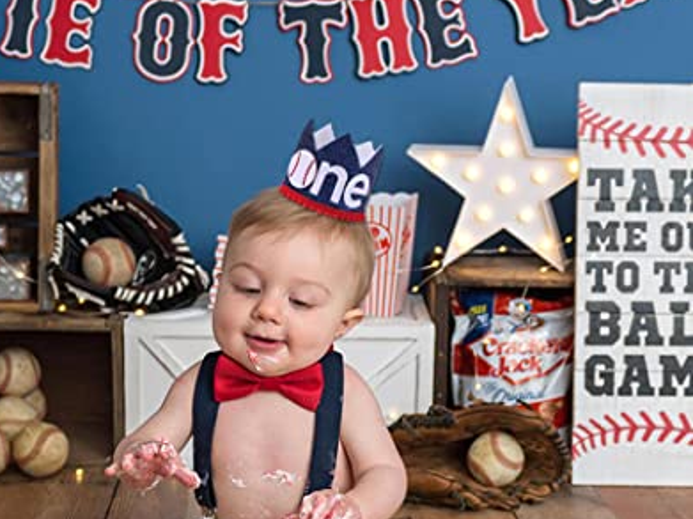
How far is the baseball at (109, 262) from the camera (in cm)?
320.7
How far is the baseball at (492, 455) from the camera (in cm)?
300.8
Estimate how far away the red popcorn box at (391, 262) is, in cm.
321.5
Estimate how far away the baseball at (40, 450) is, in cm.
312.1
